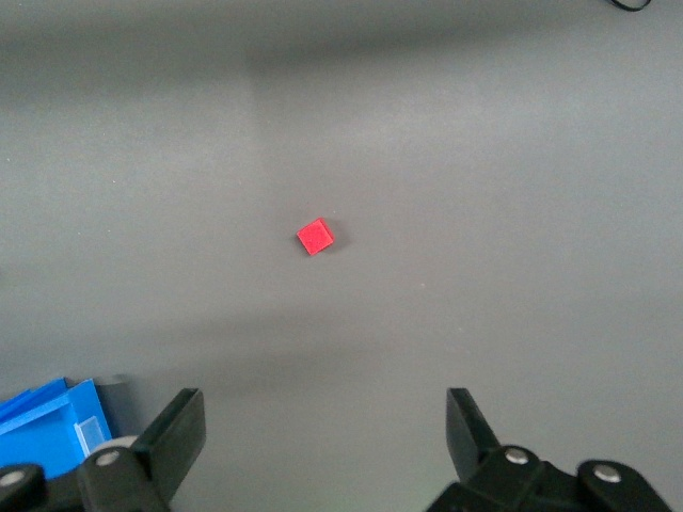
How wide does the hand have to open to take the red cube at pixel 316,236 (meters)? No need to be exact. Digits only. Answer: 0.05
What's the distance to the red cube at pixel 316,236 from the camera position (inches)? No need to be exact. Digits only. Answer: 22
